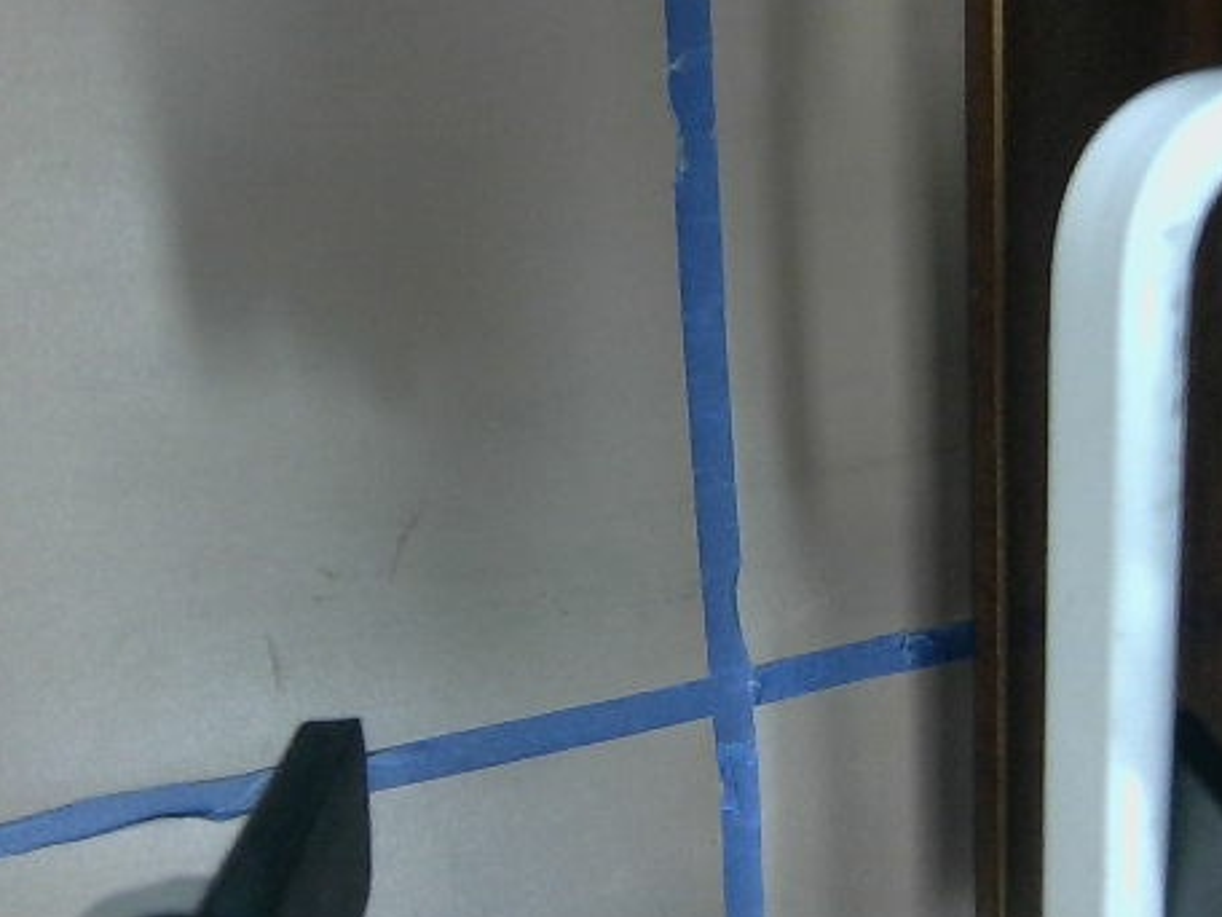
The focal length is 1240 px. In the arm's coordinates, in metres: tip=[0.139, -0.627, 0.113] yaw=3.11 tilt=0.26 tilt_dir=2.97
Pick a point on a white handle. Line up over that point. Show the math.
White handle: at (1148, 183)
Going straight down, the gripper lands at: (561, 481)
Gap right in the picture ≈ 0.042 m
Gap up in the picture ≈ 0.071 m
Picture right, in the arm's axes = (cos(yaw), sin(yaw)) = (cos(3.11), sin(3.11)) = (-1.000, 0.032)
Picture up, in the arm's axes = (-sin(yaw), cos(yaw)) = (-0.032, -1.000)
Move = gap right * picture right + gap up * picture up = 0.042 * (-1.000, 0.032) + 0.071 * (-0.032, -1.000) = (-0.044, -0.070) m
Target = tip + move = (0.139, -0.627) + (-0.044, -0.070) = (0.095, -0.697) m
Distance to move = sqrt((-0.044)^2 + (-0.070)^2) = 0.083 m
Lined up before moving (within 0.02 m)? 0.083 >= 0.02, so no
